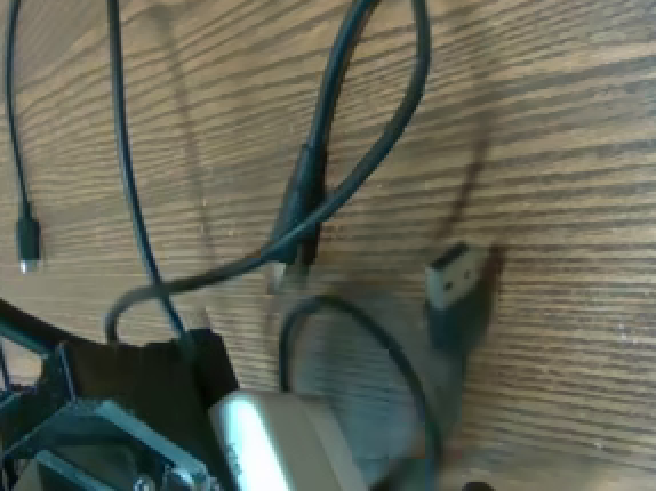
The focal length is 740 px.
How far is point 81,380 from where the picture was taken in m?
0.126

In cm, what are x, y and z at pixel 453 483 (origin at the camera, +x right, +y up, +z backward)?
(3.6, -6.8, -21.0)

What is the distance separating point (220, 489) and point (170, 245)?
0.673ft

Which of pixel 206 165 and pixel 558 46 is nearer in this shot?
pixel 558 46

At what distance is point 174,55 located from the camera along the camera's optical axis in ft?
0.934

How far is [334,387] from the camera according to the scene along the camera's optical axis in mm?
245

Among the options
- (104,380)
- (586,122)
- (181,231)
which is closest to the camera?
(104,380)

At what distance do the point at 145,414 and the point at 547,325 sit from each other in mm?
97

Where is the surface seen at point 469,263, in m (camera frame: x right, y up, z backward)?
(0.036, -0.005, -0.189)

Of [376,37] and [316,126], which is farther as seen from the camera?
[316,126]

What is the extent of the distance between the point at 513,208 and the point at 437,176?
0.080ft

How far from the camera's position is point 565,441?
7.00 inches

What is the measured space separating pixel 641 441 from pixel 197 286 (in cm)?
18.6

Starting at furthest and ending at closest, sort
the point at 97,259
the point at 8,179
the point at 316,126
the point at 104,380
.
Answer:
the point at 8,179, the point at 97,259, the point at 316,126, the point at 104,380

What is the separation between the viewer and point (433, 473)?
216 millimetres

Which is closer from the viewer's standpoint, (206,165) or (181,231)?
(206,165)

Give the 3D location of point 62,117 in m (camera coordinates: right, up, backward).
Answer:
(-0.134, 0.065, -0.379)

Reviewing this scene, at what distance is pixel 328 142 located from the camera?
0.738 feet

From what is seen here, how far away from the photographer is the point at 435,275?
193mm

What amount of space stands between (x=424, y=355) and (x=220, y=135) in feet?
0.375

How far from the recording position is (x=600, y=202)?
6.27 inches

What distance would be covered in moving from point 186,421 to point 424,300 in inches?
3.74

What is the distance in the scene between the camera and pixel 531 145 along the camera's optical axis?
170mm
